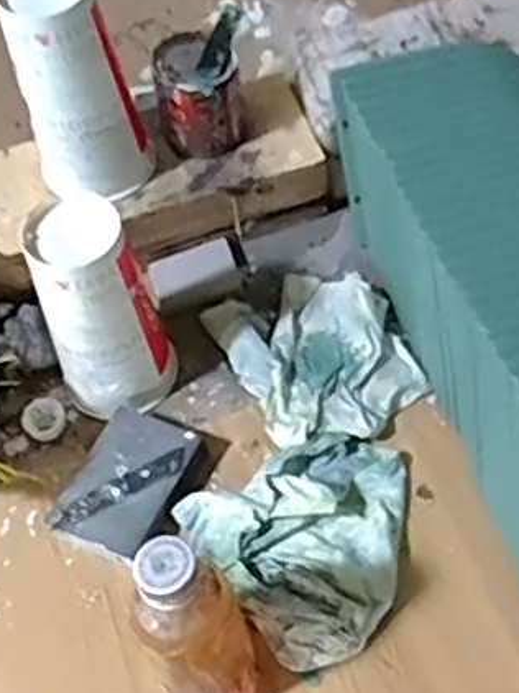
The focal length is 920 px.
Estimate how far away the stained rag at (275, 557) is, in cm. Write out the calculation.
Edges: (173, 518), (407, 518)
Actual size ≈ 15.3 cm
Apparent size = 407 − 173 = 234 px
Distance = focal length × actual size / apparent size = 920 × 15.3 / 234 = 60.2 cm
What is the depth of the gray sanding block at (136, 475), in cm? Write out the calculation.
Edges: (164, 419), (90, 546)
Actual size ≈ 10.2 cm
Apparent size = √((164 − 90)² + (546 − 419)²) = 147 px
Distance = focal length × actual size / apparent size = 920 × 10.2 / 147 = 63.8 cm
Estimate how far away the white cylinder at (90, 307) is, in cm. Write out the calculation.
Edges: (67, 198), (139, 409)
Actual size ≈ 15.3 cm
Apparent size = √((139 − 67)² + (409 − 198)²) = 223 px
Distance = focal length × actual size / apparent size = 920 × 15.3 / 223 = 63.1 cm
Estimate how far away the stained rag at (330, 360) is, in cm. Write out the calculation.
Edges: (287, 275), (371, 440)
Actual size ≈ 14.0 cm
Apparent size = √((371 − 287)² + (440 − 275)²) = 185 px
Distance = focal length × actual size / apparent size = 920 × 14.0 / 185 = 69.6 cm
